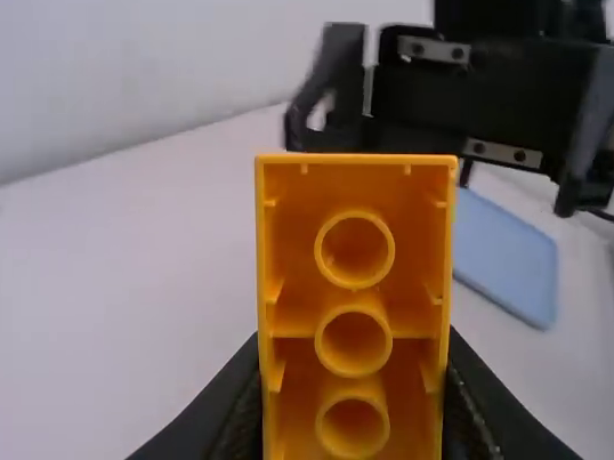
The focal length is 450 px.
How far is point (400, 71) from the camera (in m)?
0.221
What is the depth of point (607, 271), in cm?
79.7
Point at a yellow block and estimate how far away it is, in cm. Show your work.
Location: (355, 268)
Endpoints: (258, 307), (449, 307)
Size in pixels = 449 - 258 = 191 px
True size ≈ 3.3 cm
Depth = focal length · true size / size in pixels = 450 · 3.3 / 191 = 7.8 cm
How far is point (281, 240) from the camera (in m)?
0.081
